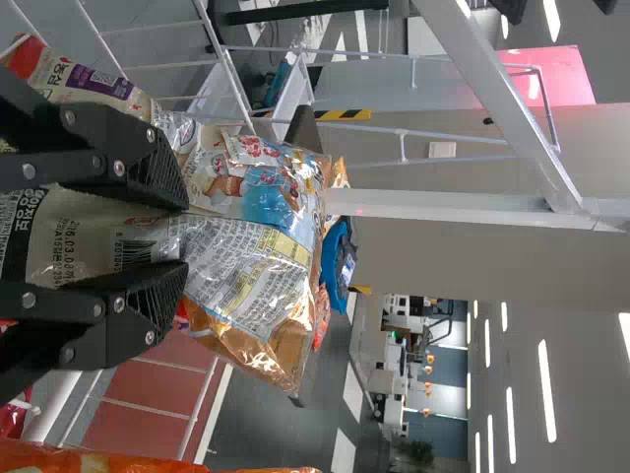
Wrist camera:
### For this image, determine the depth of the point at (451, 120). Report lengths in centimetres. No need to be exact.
192 centimetres

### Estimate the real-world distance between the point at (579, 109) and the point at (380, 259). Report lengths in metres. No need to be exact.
1.13 metres

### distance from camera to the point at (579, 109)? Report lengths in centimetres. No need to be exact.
174 centimetres

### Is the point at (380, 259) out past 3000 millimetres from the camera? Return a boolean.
false

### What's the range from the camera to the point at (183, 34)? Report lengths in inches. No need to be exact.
70 inches

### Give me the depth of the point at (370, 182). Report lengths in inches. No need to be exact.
67 inches

